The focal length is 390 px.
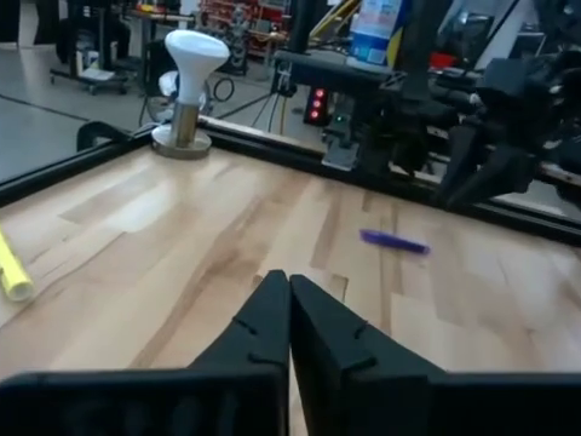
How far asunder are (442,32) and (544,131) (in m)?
0.296

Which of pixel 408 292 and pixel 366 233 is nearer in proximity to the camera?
pixel 408 292

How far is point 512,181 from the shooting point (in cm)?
39.4

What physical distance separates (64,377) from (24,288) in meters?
0.308

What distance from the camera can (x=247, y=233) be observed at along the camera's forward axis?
448 millimetres

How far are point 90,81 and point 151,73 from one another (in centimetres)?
75.1

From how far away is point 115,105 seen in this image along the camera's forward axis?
352.7 centimetres

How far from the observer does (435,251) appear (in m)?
0.511

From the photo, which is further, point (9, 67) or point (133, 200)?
point (9, 67)

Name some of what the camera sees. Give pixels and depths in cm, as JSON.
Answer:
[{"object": "purple marker", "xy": [395, 242], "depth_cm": 50.0}, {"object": "yellow marker", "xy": [1, 256], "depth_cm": 29.6}]

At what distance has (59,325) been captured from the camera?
27.1cm

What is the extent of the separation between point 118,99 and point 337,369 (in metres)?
4.185

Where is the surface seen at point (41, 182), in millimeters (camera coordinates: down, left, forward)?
(-42, 291, 433)

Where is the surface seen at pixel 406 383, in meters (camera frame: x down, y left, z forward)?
(0.018, -0.013, 0.044)

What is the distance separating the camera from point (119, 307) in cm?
30.2

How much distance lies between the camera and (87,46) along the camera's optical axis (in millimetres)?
3822

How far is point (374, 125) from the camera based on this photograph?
0.622 metres

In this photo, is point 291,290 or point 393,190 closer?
point 291,290
